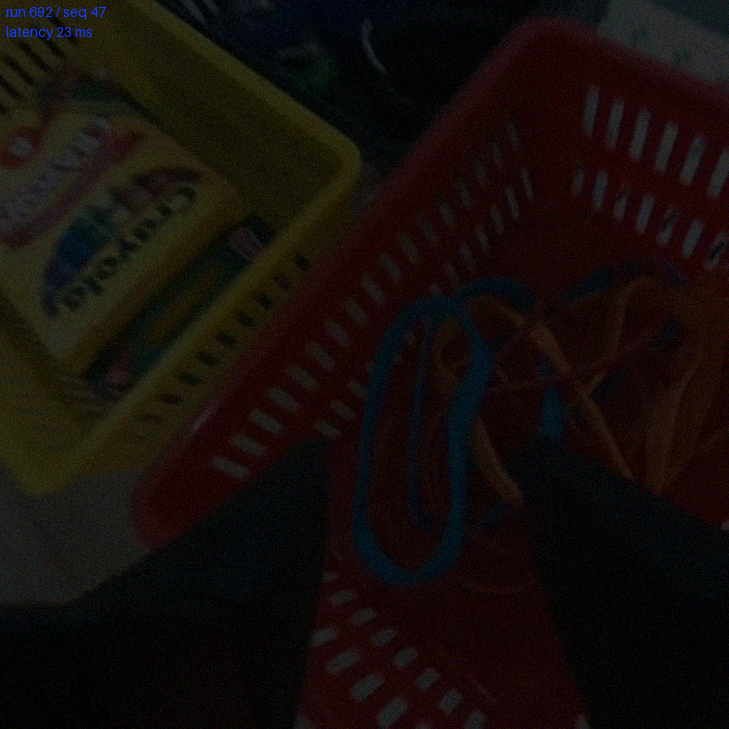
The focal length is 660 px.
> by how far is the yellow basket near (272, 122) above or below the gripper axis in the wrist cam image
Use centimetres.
Up: 5.4 centimeters
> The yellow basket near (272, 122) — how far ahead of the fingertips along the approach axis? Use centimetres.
8.9 centimeters
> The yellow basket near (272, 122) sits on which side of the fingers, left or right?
Left
